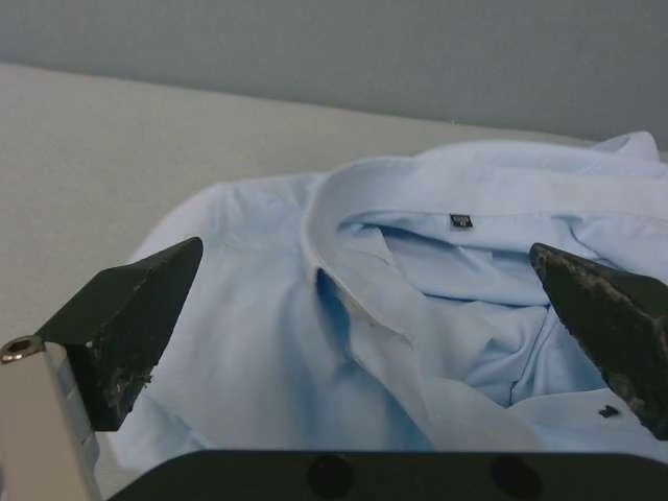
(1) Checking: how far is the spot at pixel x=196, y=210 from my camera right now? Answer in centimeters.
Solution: 23.3 cm
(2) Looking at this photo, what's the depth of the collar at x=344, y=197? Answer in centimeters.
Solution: 25.8 cm
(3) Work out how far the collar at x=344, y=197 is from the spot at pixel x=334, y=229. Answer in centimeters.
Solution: 2.1 cm
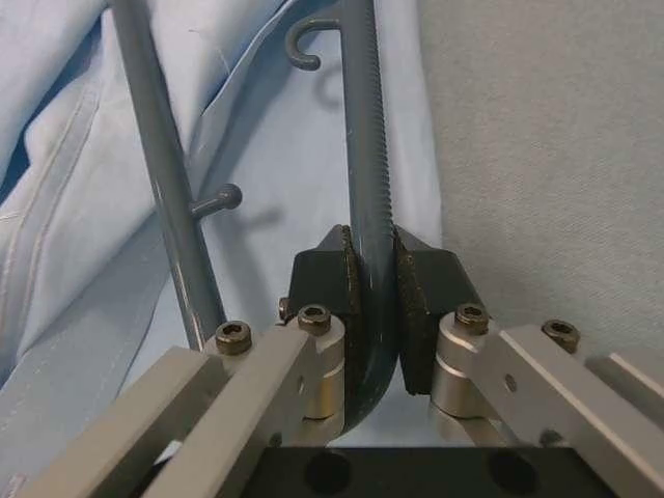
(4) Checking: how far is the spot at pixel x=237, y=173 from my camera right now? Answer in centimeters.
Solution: 18.1 cm
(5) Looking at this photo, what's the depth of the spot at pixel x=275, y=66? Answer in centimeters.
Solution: 18.2 cm
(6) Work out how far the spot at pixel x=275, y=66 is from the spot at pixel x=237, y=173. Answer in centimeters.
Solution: 5.1 cm
